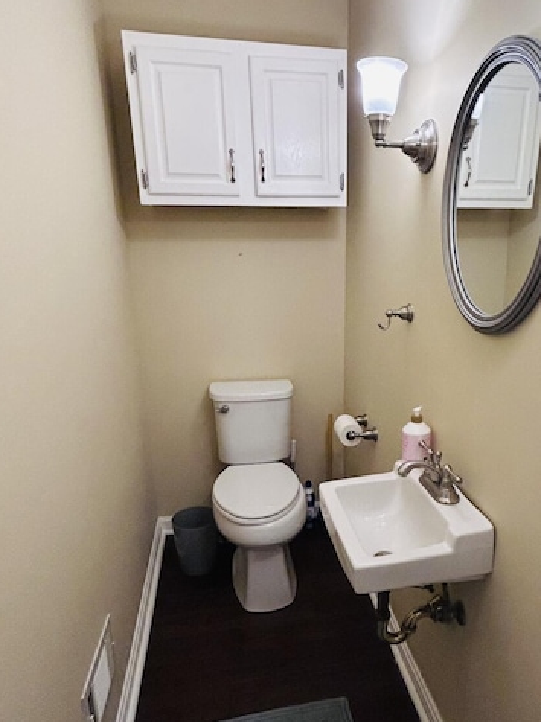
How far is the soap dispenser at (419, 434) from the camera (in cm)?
147.0
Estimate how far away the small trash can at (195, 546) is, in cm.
225.8
